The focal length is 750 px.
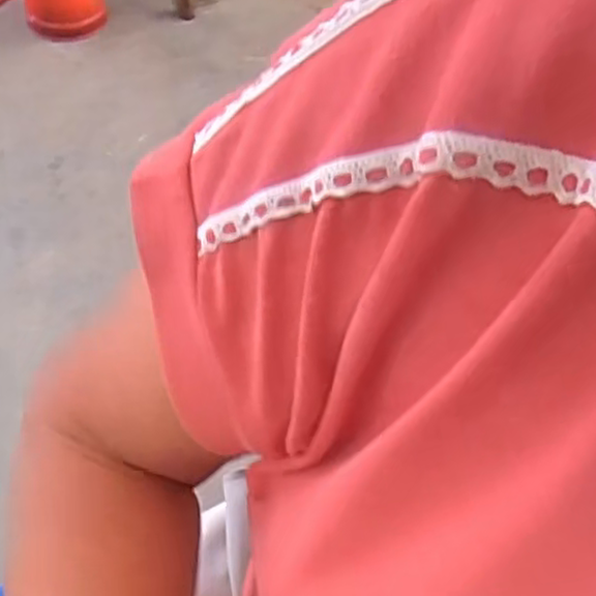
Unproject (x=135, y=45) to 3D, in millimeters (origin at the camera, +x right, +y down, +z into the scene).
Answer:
(-311, -478, 1417)

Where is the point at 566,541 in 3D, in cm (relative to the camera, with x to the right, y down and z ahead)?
(6.2, 5.7, 18.0)

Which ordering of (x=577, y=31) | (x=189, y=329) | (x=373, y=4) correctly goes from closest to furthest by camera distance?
1. (x=577, y=31)
2. (x=373, y=4)
3. (x=189, y=329)

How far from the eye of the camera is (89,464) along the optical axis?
0.924ft

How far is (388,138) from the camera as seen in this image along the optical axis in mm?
186

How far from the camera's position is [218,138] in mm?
227

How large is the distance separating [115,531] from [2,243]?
35.85 inches

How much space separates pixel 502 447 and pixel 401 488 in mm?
32

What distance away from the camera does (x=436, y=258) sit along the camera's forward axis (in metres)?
0.18

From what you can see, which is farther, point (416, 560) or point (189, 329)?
point (189, 329)

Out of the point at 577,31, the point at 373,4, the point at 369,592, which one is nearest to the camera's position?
the point at 577,31

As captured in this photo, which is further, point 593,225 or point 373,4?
point 373,4

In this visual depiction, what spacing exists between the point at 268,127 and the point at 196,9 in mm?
1439

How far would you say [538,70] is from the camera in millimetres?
165

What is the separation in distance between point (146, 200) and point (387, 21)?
99mm

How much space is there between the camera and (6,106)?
1313mm

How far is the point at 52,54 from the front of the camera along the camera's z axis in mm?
1399

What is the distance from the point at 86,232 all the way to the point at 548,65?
1047 mm

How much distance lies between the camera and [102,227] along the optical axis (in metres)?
1.15

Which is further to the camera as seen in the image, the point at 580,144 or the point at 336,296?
the point at 336,296

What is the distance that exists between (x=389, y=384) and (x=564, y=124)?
0.250ft

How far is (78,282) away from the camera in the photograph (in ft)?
3.59

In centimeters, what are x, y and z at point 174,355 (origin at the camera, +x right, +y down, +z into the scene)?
(-4.2, 1.9, 25.0)
